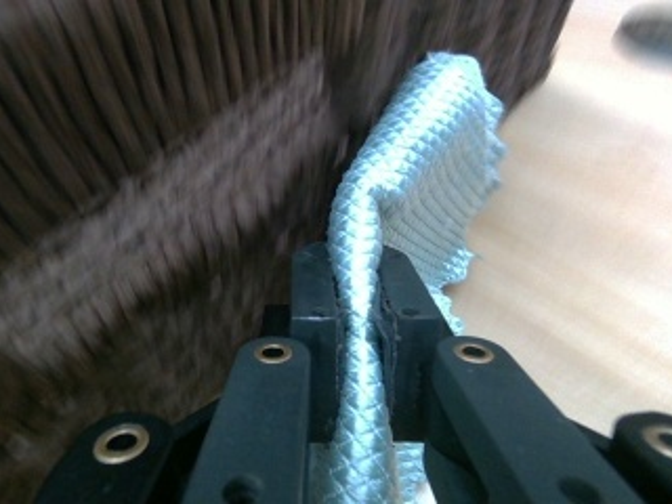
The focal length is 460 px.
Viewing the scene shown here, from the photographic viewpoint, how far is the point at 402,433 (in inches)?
3.19

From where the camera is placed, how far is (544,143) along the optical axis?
0.662ft

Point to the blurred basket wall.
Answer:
(124,158)

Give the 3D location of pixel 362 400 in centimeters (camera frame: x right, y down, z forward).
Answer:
(0.5, 2.6, 8.1)

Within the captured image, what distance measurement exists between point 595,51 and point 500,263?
0.146 metres

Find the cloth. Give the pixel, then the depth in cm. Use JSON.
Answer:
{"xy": [418, 158], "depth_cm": 10.6}

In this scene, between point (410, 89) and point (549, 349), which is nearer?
point (410, 89)

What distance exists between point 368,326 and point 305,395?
0.029 meters

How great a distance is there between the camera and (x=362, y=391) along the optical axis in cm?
8.2

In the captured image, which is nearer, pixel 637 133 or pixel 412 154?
pixel 412 154

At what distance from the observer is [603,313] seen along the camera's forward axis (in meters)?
0.155

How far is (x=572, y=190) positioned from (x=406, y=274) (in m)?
0.127

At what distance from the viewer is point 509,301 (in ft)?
0.522

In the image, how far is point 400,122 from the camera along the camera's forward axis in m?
0.108

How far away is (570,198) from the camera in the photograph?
184mm

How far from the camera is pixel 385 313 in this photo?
85 mm

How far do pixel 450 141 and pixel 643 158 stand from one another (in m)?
0.126

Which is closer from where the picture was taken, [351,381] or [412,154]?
[351,381]

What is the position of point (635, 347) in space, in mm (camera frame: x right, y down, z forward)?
(93, 30, 149)
